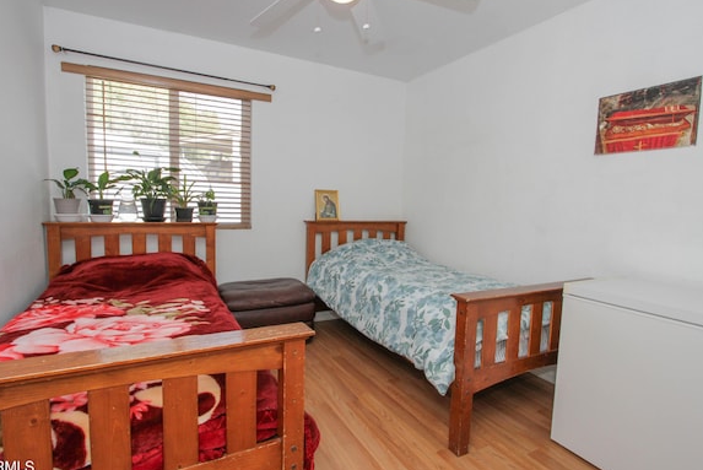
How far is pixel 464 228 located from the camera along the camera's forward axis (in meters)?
2.98

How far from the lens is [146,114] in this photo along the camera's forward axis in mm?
2584

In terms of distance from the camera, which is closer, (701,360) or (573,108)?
(701,360)

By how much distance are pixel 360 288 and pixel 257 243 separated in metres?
1.07

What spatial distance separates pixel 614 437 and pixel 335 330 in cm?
203

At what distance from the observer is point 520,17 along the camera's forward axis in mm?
2311

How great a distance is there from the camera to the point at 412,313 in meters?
1.96

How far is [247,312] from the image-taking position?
2.53m

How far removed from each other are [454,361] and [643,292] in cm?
84

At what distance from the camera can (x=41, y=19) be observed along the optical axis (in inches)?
84.9

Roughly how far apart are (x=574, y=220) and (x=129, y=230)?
290 centimetres

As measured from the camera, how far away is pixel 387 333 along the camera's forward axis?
2138 mm

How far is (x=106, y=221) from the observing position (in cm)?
230

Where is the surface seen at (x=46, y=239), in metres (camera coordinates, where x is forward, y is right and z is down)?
(2.20, -1.98, 0.03)

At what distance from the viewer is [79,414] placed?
2.85ft

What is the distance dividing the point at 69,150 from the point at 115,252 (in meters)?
0.77

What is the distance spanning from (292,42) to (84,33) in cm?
144

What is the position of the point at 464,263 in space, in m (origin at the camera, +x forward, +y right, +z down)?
(2.99, 0.94, 0.23)

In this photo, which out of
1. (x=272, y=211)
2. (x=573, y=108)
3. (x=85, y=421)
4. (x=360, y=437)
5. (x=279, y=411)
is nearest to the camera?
(x=85, y=421)

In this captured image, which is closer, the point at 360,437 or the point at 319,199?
the point at 360,437

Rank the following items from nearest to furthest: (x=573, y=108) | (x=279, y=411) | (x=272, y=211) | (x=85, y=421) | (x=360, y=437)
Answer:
(x=85, y=421), (x=279, y=411), (x=360, y=437), (x=573, y=108), (x=272, y=211)

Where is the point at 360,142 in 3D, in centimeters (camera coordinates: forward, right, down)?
(346, 8, -91)

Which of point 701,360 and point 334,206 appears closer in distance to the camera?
point 701,360
